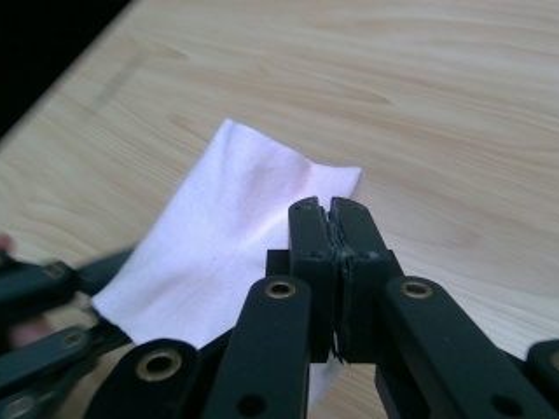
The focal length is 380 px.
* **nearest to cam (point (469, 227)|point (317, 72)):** point (469, 227)
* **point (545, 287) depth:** 14 cm
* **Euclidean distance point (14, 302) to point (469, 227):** 18 cm
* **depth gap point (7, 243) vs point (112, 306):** 4 cm
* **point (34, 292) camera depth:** 12 cm
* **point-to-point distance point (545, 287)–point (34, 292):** 19 cm
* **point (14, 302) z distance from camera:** 13 cm
